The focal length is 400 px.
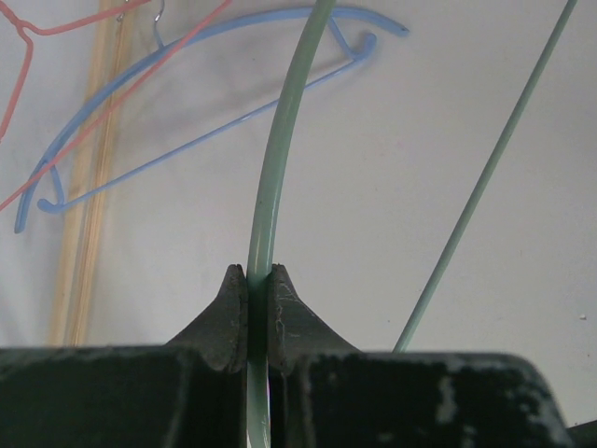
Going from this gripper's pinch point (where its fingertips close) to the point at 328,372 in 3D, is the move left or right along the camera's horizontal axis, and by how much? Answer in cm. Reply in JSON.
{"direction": "right", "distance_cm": 1.7}

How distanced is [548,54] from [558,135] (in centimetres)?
6.6

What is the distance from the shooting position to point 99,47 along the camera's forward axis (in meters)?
0.41

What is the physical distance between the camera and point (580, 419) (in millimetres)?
320

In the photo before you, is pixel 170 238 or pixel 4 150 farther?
pixel 4 150

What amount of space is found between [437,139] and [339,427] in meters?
0.36

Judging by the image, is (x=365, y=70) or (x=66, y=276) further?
(x=66, y=276)

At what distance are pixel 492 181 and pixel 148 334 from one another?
0.36 m

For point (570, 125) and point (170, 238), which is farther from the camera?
point (170, 238)

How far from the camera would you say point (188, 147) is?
1.366ft

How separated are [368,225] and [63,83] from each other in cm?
40.8

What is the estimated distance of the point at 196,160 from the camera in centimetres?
41.7

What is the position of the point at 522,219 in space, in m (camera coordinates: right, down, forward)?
(0.180, -0.003, 0.339)

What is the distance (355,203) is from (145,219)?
0.748 feet

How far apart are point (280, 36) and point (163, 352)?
420mm

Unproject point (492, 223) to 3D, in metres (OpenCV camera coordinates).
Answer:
(0.159, 0.000, 0.344)

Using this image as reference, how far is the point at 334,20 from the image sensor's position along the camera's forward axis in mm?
388

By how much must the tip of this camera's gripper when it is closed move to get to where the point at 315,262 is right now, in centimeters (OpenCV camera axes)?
(2.9, 1.8, 22.9)

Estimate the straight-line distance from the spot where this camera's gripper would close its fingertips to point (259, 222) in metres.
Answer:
0.02

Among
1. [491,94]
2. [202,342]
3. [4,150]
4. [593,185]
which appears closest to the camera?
[202,342]

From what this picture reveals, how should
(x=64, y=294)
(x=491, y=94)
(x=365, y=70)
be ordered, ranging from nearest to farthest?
(x=491, y=94) < (x=365, y=70) < (x=64, y=294)

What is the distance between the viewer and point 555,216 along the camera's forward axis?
33.3 cm

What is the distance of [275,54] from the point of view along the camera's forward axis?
40.3cm

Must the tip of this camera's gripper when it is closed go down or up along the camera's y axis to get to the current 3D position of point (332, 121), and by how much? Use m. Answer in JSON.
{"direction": "up", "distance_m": 0.115}

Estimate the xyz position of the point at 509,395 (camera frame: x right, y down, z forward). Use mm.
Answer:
(17, 14, 33)

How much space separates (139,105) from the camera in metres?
0.44

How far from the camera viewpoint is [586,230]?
32.7 centimetres
